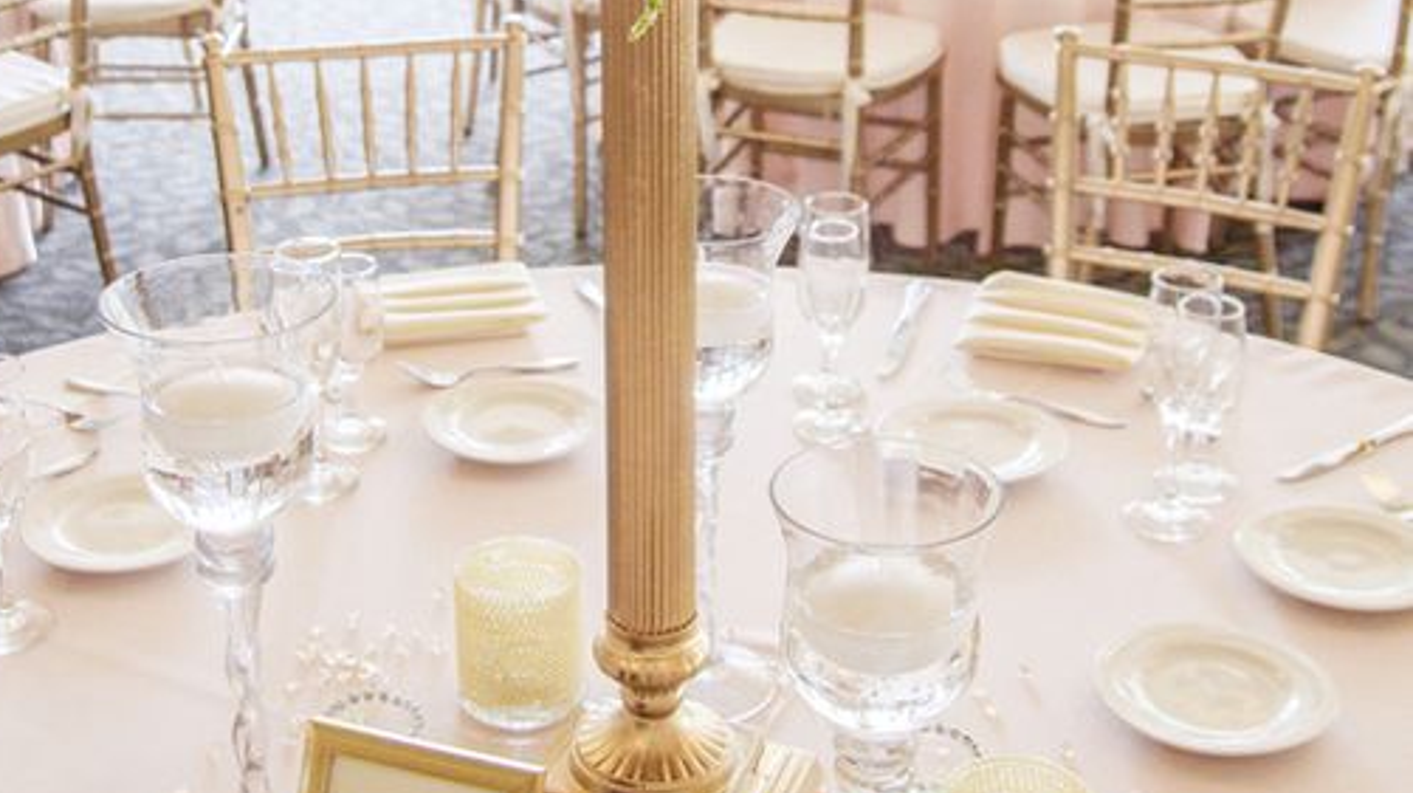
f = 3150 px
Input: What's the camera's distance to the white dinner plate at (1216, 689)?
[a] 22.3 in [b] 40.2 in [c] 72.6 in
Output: [c] 72.6 in
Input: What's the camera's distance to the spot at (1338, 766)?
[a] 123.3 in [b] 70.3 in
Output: [b] 70.3 in
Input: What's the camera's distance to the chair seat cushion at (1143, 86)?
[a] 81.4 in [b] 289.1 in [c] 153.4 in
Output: [c] 153.4 in
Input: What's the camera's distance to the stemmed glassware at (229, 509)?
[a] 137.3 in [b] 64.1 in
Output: [b] 64.1 in
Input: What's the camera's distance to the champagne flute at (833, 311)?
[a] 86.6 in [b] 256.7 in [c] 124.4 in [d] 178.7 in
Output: [a] 86.6 in
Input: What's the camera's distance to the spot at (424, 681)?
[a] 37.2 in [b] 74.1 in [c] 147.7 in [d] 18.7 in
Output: [b] 74.1 in
